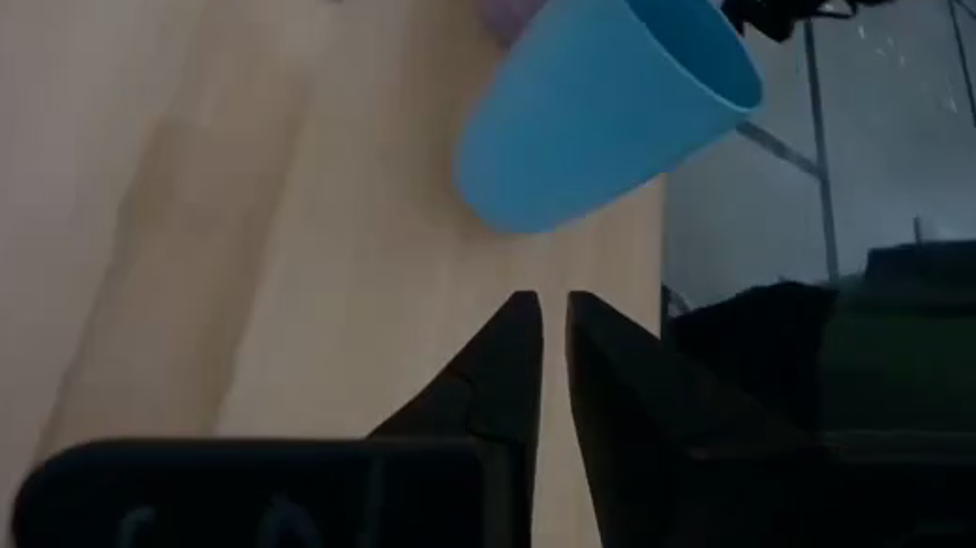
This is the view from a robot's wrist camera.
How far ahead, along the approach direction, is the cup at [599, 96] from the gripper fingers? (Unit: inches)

approx. 4.1in

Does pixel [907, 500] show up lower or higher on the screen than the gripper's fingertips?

lower

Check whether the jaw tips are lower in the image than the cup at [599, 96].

yes

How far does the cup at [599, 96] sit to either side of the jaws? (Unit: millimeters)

22mm to the right

